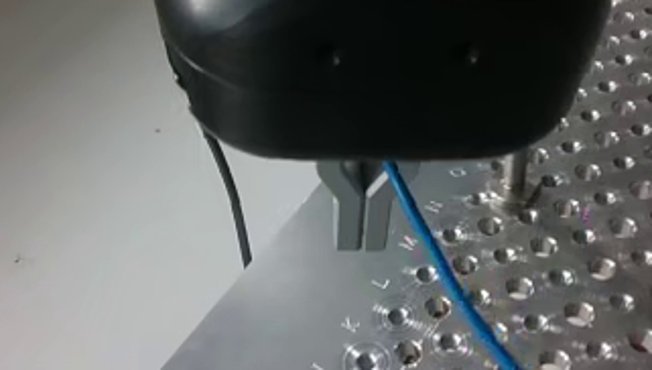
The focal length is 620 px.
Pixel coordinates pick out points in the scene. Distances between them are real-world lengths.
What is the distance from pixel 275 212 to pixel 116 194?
14.57 inches

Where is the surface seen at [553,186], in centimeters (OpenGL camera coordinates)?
(8.7, 0.0, -23.8)

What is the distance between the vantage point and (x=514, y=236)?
0.739 feet

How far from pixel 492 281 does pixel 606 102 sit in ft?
0.335

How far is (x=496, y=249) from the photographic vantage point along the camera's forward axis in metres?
0.223

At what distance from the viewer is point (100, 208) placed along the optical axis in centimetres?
126.0

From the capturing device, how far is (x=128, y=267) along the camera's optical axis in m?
1.140

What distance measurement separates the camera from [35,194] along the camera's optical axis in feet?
4.353

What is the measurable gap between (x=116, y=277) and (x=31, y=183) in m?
0.384

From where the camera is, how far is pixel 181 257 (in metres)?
1.136

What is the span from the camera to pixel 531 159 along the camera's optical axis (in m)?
0.251

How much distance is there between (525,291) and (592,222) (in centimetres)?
3.8

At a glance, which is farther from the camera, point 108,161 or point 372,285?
point 108,161

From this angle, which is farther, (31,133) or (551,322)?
(31,133)

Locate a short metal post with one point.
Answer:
(516, 173)

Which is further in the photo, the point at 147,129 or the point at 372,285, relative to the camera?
the point at 147,129

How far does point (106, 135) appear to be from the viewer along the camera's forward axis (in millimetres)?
1421

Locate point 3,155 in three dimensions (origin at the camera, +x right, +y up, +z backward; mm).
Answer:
(-756, 69, -1442)
